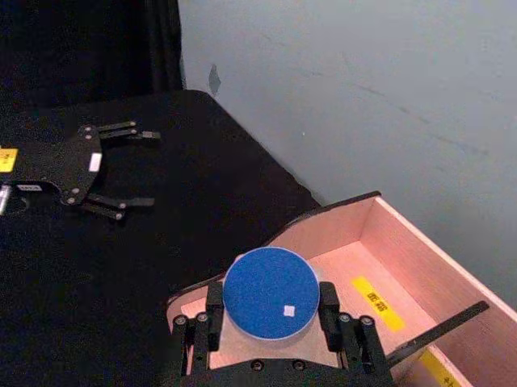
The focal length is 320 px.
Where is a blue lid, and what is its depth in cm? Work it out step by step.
Location: (279, 312)
Edge pixels: (223, 293), (318, 293)
Size in pixels = 318 - 223 = 95 px
True size: about 4.6 cm
Depth = focal length * true size / size in pixels = 320 * 4.6 / 95 = 15.5 cm
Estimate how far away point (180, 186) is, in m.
0.489
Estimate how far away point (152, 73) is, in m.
0.850
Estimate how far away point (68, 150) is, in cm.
29.3
